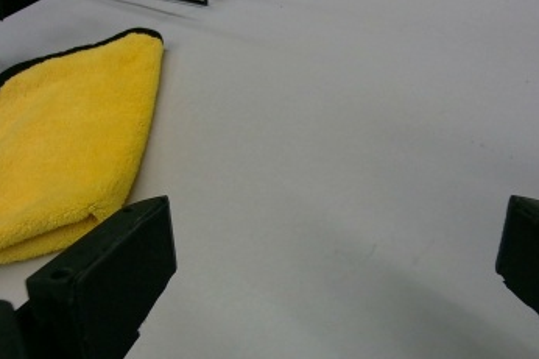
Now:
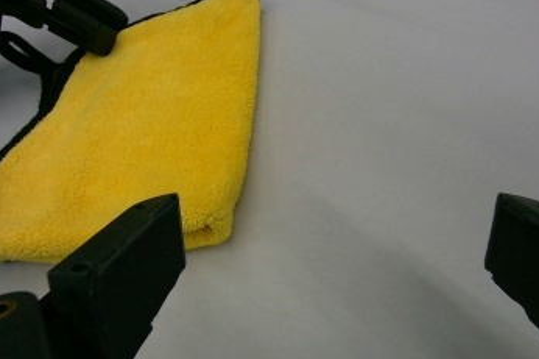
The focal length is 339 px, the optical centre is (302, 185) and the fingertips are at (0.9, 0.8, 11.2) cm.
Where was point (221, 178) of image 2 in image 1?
[106, 178]
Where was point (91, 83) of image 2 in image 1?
[8, 118]
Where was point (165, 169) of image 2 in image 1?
[65, 178]
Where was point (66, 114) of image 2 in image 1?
out of view
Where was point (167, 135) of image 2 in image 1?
[70, 153]
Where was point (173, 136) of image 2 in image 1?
[75, 153]
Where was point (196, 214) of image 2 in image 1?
[79, 204]
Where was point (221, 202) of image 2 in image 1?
[103, 195]
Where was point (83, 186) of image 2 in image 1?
out of view
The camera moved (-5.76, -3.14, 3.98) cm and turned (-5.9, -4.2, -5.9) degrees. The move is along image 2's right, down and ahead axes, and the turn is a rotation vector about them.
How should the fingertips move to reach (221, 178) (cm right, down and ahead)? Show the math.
Same point in image 1: (106, 178)
Lens distortion: small
Corrected for the turn = (106, 178) rotated by (5.9, 4.2, 5.9) degrees = (139, 125)
Shift in x = 139 - 221 = -82 px
Pixels from centre = 139 - 302 = -163 px
Depth = (focal length * move right - pixels from centre * move ahead) / shift = (339 * (-5.76) - (-163) * 3.98) / (-82) = (-1952.64 - (-648.74)) / (-82) = -1303.9 / (-82) = 15.9 cm
Right of the camera = (x - centre x) * depth / focal length = (221 - 302) * 15.9 / 339 = -3.8 cm
Down from the camera = (y - centre y) * depth / focal length = (178 - 185) * 15.9 / 339 = -0.3 cm
Offset = (right, down, depth) - fingertips = (-3.8, -0.3, 15.9) - (0.9, 0.8, 11.2) = (-4.7, -1.1, 4.7) cm
Would closing now pinch that exact spot? no
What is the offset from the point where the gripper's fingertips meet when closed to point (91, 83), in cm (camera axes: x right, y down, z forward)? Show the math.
Same point in image 1: (8, 118)
Lens distortion: small
Corrected for the turn = (8, 118) rotated by (5.9, 4.2, 5.9) degrees = (51, 58)
Shift in x = 51 - 91 = -40 px
Pixels from centre = 51 - 302 = -251 px
Depth = (focal length * move right - pixels from centre * move ahead) / shift = (339 * (-5.76) - (-251) * 3.98) / (-40) = (-1952.64 - (-998.98)) / (-40) = -953.66 / (-40) = 23.8 cm
Right of the camera ≈ -15.0 cm
Down from the camera ≈ -7.2 cm
Offset = (right, down, depth) - fingertips = (-15.0, -7.2, 23.8) - (0.9, 0.8, 11.2) = (-15.9, -8.0, 12.6) cm
Would closing now pinch that exact spot? no
